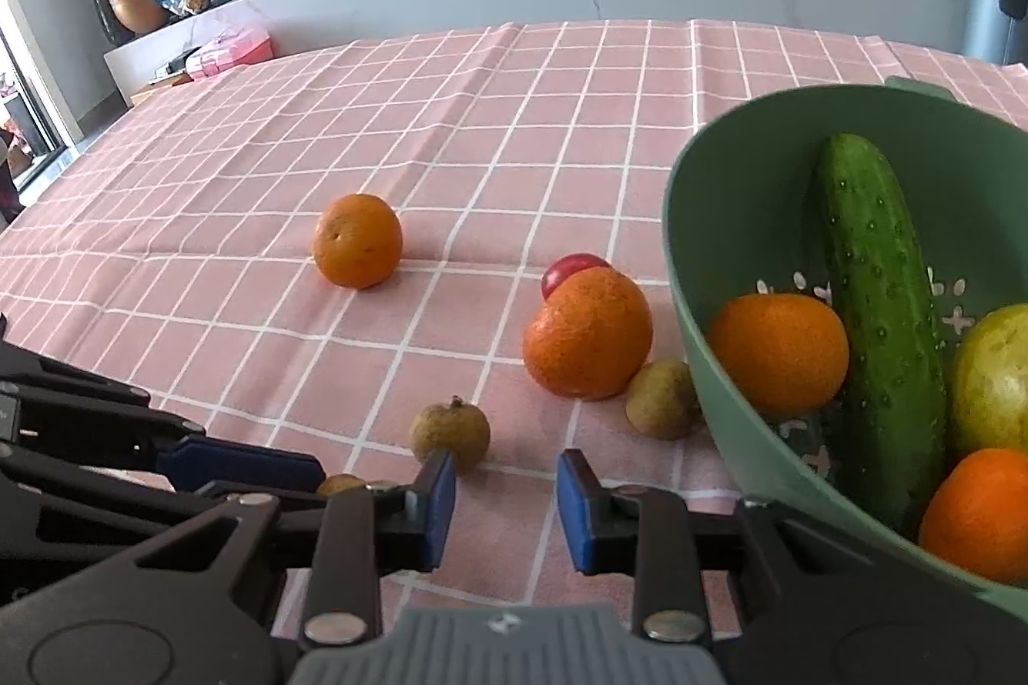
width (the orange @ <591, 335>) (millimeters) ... 37
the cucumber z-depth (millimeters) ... 140
